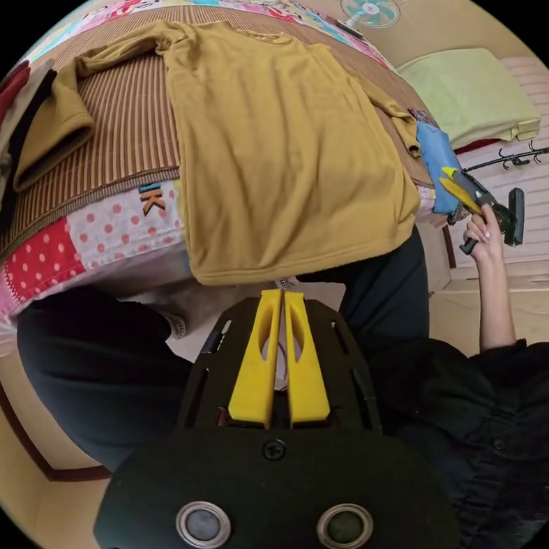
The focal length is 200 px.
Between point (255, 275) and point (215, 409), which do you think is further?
point (255, 275)

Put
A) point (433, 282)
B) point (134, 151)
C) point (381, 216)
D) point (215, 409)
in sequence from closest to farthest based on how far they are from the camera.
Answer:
point (215, 409), point (134, 151), point (381, 216), point (433, 282)

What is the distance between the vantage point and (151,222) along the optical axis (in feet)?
0.552

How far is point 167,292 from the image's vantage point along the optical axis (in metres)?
0.687

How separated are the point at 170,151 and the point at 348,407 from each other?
0.240 meters

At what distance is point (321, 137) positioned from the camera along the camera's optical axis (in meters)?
0.239

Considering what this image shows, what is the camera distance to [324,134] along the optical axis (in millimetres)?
243

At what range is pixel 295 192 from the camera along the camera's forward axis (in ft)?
0.739

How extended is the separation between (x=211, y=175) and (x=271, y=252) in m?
0.110

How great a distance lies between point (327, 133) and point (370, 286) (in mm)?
272

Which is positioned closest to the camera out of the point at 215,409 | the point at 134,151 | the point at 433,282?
the point at 215,409

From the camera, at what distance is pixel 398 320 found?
1.019 feet

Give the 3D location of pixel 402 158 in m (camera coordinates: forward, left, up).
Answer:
(0.385, -0.310, 0.300)

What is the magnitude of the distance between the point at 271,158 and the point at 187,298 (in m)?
0.648

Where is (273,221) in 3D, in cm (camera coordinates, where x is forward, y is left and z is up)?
(23.2, 0.2, 6.3)

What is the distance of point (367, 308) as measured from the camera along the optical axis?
1.098 feet

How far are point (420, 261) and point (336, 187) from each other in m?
0.254

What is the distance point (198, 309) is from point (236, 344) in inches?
28.00

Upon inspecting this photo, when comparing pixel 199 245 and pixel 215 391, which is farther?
pixel 199 245

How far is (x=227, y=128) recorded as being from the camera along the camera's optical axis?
188 millimetres

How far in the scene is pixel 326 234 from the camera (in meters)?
0.266

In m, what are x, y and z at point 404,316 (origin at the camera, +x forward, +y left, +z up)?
(0.312, -0.240, -0.073)

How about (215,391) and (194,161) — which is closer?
(215,391)
